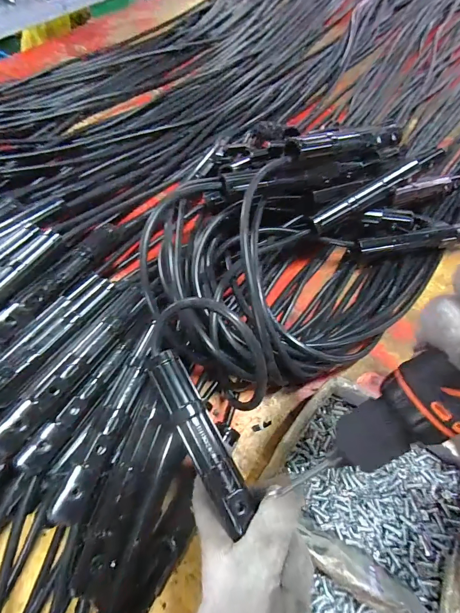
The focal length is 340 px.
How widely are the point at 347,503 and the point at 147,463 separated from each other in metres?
0.19

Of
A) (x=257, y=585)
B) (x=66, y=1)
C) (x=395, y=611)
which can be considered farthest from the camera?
(x=66, y=1)

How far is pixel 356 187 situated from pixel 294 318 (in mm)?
189

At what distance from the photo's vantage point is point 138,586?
28.5cm

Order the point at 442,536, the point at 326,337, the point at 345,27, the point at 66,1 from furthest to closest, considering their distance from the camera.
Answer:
1. the point at 66,1
2. the point at 345,27
3. the point at 326,337
4. the point at 442,536

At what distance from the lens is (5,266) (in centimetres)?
37.2

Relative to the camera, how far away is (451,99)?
0.70 metres

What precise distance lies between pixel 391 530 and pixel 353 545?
40 millimetres

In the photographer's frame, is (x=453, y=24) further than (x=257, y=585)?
Yes

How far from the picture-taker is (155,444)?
31.5cm

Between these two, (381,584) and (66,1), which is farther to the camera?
(66,1)

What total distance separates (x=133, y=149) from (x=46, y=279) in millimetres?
362

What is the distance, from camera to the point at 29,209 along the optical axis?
44.8cm

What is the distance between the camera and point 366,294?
0.47m

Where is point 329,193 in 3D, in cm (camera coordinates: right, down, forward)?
(13.0, -14.7, 43.7)

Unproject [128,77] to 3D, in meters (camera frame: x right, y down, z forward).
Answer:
(-0.233, -0.527, 0.774)

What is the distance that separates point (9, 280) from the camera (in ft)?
1.19

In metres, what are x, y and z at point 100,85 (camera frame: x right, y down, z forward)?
(-0.291, -0.496, 0.753)

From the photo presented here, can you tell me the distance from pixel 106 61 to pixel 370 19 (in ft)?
2.24

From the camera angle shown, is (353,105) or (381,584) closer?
(381,584)

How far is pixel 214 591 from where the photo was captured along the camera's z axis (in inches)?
9.21

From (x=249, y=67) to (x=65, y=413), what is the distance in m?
0.82

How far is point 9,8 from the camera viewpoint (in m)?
1.49
